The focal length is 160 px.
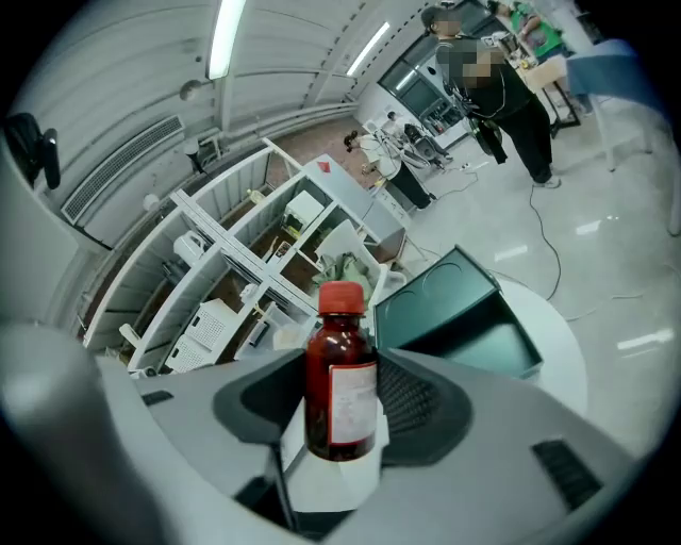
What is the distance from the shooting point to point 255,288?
3.201 feet

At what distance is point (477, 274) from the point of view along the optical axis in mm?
221

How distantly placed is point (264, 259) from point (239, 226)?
327mm

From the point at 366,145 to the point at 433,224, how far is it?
134.4 centimetres

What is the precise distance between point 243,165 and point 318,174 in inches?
28.89

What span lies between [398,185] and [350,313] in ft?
8.23

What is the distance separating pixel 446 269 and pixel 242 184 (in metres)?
1.79

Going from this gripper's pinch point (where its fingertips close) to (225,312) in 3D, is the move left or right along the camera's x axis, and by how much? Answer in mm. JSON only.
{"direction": "left", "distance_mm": 806}

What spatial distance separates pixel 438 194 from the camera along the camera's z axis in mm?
2047

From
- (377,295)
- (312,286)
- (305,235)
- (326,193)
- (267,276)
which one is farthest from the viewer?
(312,286)

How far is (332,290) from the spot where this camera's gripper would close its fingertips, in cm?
3.9

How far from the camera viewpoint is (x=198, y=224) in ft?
2.81

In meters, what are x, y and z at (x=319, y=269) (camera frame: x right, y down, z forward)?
(-0.160, 0.004, 1.214)

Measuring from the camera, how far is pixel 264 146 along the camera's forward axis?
1.94m

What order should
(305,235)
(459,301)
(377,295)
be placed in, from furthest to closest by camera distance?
(305,235)
(377,295)
(459,301)

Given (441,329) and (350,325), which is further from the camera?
(441,329)

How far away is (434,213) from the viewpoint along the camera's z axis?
1.85m

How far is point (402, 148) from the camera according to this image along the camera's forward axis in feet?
5.97

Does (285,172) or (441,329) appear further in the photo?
(285,172)

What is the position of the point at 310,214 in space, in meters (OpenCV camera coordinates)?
(-0.267, -0.480, 1.348)

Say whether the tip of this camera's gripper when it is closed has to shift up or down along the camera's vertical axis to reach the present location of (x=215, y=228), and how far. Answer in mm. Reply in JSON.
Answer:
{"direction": "up", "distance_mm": 333}

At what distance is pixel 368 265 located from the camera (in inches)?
36.70

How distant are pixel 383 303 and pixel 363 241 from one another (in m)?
1.23

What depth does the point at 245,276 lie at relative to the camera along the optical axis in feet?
4.74

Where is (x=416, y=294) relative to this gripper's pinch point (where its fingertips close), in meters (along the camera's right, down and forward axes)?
(0.166, -0.001, 0.210)

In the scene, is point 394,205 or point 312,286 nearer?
point 312,286

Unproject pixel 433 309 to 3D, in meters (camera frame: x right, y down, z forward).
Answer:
(0.167, 0.072, 0.261)
